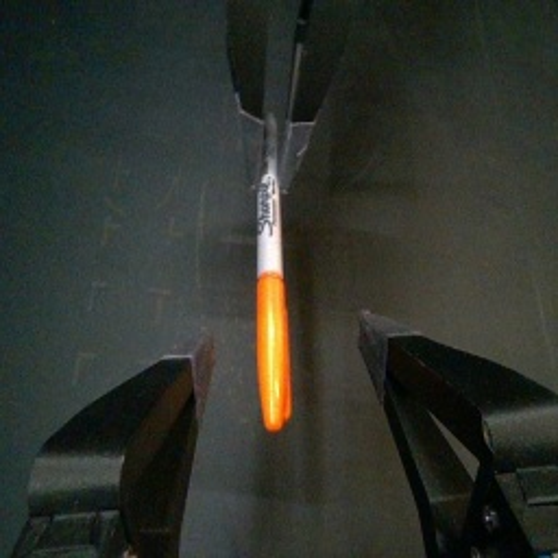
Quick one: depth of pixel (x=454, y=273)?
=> 28.5 centimeters
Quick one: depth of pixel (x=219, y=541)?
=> 21.4 centimeters
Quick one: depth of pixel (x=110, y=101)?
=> 31.6 centimeters
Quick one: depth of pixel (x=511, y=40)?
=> 38.2 centimeters
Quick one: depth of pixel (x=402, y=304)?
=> 27.3 centimeters
